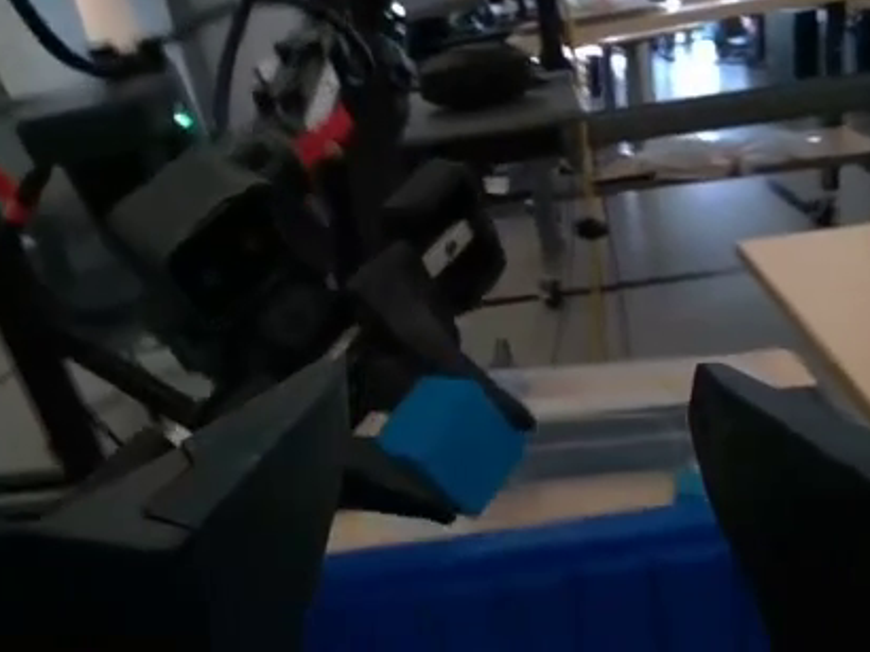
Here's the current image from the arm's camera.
How about the small blue block at (450, 436), does it exceed 0.7in across? Answer yes or no.
yes
